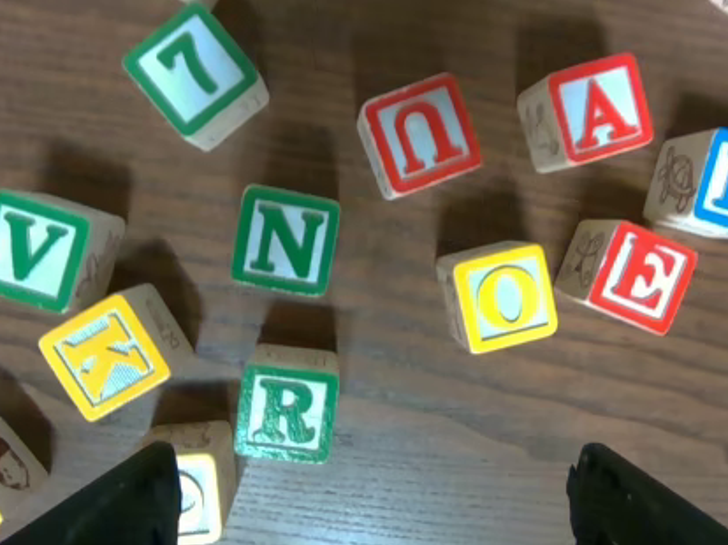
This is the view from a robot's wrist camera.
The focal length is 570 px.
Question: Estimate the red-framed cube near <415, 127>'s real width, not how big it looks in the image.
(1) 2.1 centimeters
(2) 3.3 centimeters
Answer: 2

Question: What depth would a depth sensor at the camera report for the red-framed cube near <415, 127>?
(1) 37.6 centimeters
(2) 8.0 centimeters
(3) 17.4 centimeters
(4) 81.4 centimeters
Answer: 3

